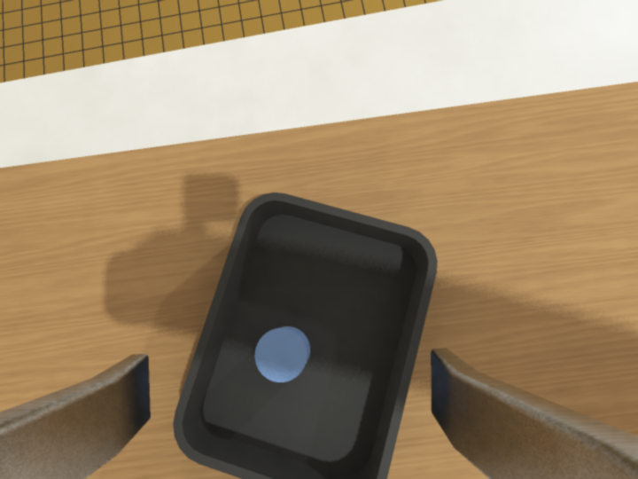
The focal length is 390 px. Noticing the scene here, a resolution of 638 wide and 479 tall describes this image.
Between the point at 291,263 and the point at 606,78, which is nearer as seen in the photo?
the point at 291,263

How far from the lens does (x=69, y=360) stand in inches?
10.39

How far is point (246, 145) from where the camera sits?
287 mm

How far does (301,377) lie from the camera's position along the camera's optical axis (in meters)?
0.253

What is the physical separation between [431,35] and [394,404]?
10.47 inches

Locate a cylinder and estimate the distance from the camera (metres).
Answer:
(282, 354), 0.227 metres

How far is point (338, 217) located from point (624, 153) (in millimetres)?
212

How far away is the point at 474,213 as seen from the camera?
0.271m

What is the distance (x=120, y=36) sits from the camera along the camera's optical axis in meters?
1.078

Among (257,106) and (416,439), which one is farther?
(257,106)

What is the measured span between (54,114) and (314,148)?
0.667 feet

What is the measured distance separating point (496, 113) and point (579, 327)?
0.158m

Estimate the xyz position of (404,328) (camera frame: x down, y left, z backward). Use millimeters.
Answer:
(57, -55, -249)

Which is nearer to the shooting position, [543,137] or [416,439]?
[416,439]

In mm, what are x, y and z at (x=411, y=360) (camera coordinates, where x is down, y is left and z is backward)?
(68, -52, -218)

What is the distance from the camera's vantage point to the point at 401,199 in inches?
10.82

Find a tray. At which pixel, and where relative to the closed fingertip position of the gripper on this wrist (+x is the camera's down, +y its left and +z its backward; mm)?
[346, 328], offset (11, -28, -129)

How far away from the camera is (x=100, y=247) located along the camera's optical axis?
0.278m

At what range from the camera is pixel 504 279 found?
10.30 inches
